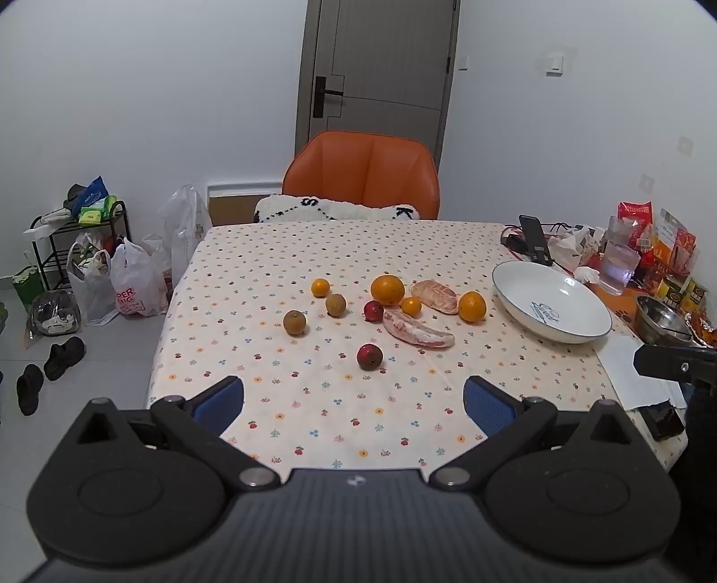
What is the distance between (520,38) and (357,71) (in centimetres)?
89.0

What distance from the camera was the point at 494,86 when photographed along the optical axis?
51.89 inches

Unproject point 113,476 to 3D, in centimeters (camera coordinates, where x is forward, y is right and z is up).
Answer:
(4.8, -5.0, -3.6)

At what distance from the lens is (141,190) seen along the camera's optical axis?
152.8 centimetres

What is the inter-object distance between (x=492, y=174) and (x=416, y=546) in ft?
5.64

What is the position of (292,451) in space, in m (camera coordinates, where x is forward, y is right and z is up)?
(0.247, -0.051, -0.122)

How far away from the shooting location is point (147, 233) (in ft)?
5.50

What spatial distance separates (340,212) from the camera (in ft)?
3.05

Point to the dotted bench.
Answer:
(313, 417)

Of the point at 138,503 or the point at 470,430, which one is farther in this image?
the point at 470,430

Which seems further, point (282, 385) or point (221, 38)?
point (221, 38)

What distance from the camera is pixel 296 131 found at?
162.9 centimetres

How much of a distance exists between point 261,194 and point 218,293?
1.43 meters

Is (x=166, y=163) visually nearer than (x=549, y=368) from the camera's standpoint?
No

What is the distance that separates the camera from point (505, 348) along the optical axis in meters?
0.39

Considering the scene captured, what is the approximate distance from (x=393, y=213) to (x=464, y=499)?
3.012 ft

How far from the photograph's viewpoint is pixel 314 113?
159.7cm

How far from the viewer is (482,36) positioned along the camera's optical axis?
4.181 ft
